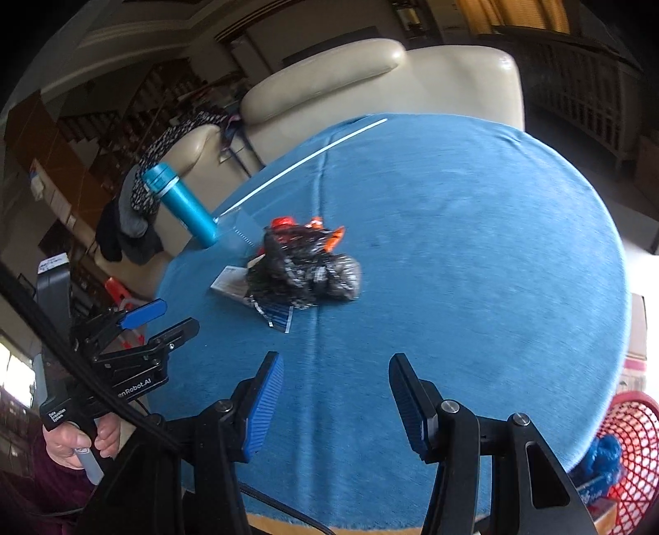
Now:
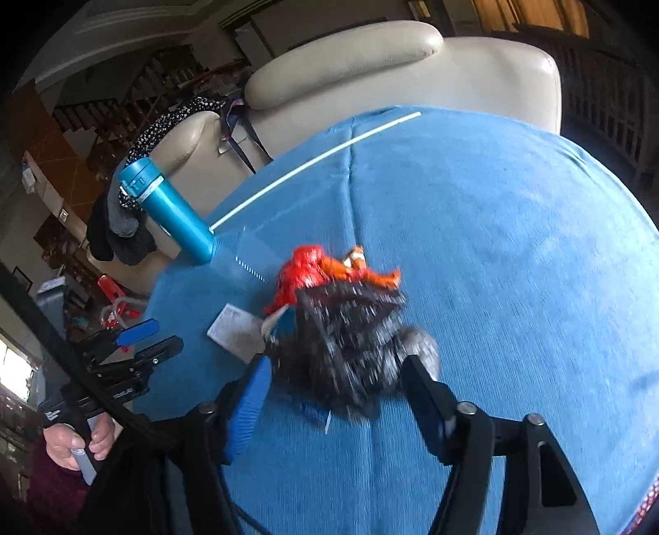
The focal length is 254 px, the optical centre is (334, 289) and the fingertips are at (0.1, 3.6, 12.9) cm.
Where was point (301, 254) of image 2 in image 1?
[276, 221]
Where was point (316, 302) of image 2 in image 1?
[278, 238]
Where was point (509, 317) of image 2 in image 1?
[419, 249]
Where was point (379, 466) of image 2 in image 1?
[320, 351]
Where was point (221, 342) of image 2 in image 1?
[221, 289]
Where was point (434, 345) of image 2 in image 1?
[358, 266]
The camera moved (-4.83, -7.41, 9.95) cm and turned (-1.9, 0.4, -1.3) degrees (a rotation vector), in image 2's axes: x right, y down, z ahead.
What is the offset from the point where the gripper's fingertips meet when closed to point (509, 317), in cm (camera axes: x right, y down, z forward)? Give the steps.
Same point in image 1: (419, 249)
Lens distortion: too large to triangulate
Depth by eye ~ 16.8 cm
Right of the camera ~ 14.2 cm
Down from the camera ~ 2.2 cm
From the fingertips = (right, down, depth) - fingertips = (14.2, 2.2, 16.8) - (0.1, 3.6, 12.9) = (14.1, -1.4, 3.9) cm
If I closed now, would that point be between the fingertips? no
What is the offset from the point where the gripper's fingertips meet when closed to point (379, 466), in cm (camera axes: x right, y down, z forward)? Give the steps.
Same point in image 1: (320, 351)
Lens distortion: too large to triangulate
Depth by eye ~ 14.7 cm
Right of the camera ~ 3.2 cm
Down from the camera ~ 12.6 cm
From the fingertips = (right, down, depth) - fingertips = (3.2, 12.6, 14.7) - (0.1, 3.6, 12.9) = (3.1, 9.0, 1.8) cm
If I closed now, would that point be between the fingertips? no
